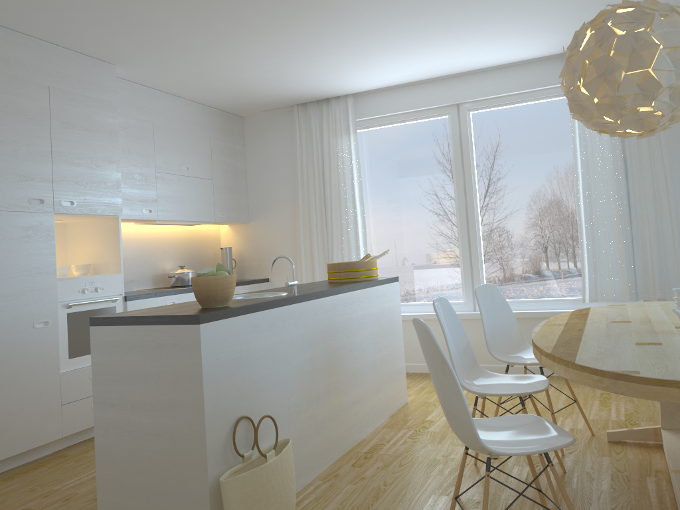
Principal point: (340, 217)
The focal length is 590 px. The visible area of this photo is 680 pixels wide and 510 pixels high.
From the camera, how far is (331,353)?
11.0 feet

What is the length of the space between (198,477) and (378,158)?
3.96 m

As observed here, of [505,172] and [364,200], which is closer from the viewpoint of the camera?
[505,172]

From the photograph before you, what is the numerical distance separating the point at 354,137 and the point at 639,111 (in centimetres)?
345

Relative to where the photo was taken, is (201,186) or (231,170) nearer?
(201,186)

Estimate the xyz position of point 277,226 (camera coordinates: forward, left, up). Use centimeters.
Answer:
(616, 66, -9)

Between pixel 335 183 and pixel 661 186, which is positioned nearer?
pixel 661 186

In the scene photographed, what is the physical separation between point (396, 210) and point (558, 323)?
287 cm

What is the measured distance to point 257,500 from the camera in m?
2.33

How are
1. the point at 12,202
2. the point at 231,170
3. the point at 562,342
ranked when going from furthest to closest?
1. the point at 231,170
2. the point at 12,202
3. the point at 562,342

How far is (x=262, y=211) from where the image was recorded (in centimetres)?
624

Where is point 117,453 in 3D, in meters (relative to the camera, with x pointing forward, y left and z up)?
(2.49, 0.94, -1.00)

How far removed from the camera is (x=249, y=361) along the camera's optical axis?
2.61 metres

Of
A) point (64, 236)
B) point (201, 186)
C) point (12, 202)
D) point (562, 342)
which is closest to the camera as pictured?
point (562, 342)

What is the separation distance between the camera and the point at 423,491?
2789 mm

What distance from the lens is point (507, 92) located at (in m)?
5.21

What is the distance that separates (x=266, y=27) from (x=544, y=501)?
10.4 ft

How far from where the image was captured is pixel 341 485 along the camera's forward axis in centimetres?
293

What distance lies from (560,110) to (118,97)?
12.2ft

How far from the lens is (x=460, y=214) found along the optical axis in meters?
5.41

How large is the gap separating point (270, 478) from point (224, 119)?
4302 mm

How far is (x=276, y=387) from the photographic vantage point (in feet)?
9.17

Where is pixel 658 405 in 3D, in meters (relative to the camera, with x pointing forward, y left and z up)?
(3.91, -2.12, -1.25)
